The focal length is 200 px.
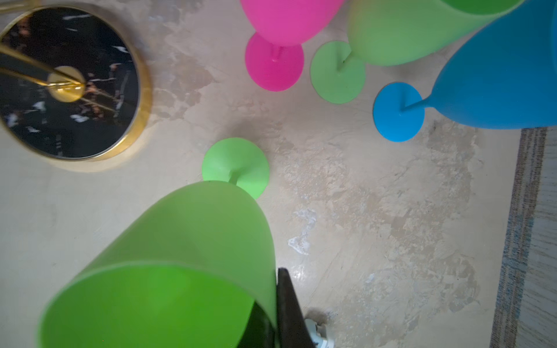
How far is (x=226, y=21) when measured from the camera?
0.796ft

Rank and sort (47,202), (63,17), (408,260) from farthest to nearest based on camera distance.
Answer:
(408,260)
(47,202)
(63,17)

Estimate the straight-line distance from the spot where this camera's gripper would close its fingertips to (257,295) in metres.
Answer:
0.04

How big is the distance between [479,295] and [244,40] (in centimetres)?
48.0

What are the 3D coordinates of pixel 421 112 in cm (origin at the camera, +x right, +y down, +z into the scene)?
(20.2, -7.7, 27.0)

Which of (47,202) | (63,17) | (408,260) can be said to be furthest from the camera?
(408,260)

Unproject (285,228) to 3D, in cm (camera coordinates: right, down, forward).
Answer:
(1.3, 7.0, 26.2)

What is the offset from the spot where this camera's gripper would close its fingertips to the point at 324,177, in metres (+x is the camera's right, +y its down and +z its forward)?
(0.067, -0.043, 0.169)

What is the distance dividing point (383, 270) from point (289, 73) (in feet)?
0.94

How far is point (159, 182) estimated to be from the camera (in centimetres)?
24.4

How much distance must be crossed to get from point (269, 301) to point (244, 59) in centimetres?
25.2

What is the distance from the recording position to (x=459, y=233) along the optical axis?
287 millimetres

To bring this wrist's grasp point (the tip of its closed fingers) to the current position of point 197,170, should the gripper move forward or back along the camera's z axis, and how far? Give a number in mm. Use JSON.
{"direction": "forward", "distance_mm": 153}

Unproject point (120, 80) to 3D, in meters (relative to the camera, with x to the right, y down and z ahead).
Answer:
(-0.171, -0.094, 0.215)

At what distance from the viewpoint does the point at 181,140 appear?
244 mm

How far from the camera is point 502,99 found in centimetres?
13.1

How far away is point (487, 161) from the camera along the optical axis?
0.940 ft

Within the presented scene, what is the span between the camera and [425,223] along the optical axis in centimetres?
28.1

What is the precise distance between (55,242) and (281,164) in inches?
11.35

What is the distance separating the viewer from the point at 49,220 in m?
0.23

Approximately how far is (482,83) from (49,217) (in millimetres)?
441

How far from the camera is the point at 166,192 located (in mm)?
245

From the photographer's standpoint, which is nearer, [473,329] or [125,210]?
[125,210]

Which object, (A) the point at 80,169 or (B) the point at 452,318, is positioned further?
(B) the point at 452,318

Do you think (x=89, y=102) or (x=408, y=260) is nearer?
(x=89, y=102)

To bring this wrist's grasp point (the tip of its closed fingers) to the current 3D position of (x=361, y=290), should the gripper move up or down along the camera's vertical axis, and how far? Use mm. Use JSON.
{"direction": "down", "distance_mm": 106}

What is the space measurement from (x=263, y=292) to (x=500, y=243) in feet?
1.37
